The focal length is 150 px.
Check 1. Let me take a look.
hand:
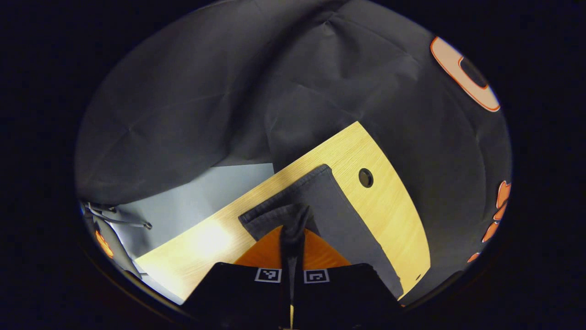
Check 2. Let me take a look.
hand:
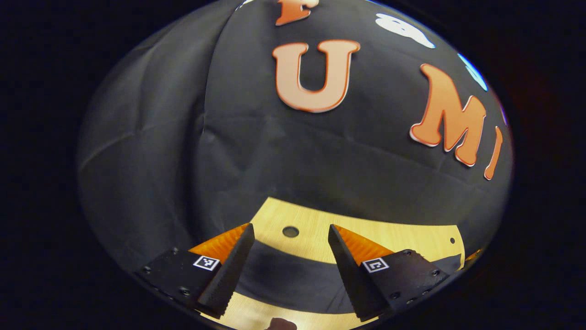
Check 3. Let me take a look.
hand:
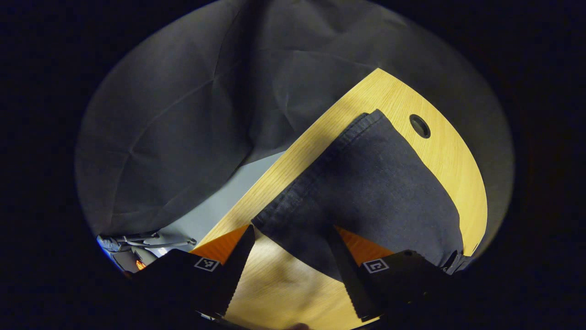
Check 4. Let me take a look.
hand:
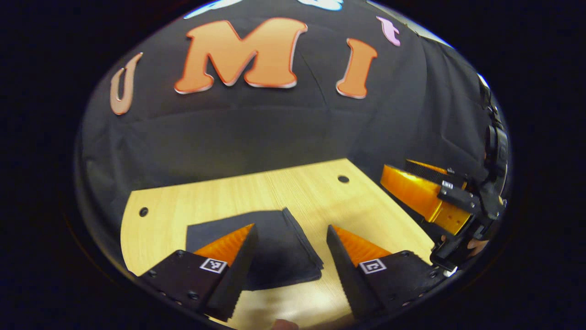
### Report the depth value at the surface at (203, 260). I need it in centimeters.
6.3 centimetres

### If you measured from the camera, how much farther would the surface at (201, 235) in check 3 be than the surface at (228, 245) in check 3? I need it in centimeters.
73.9 centimetres

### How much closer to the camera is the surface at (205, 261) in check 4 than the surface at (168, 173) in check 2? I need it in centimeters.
35.0 centimetres

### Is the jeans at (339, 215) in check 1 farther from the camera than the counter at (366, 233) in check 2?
no

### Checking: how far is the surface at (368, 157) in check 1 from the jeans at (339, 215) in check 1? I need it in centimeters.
23.1 centimetres

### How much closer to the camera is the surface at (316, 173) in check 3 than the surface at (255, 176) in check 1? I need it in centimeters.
98.7 centimetres

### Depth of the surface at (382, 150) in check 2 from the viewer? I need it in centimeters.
36.9 centimetres

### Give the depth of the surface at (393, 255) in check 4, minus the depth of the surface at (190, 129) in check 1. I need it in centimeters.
-37.3 centimetres

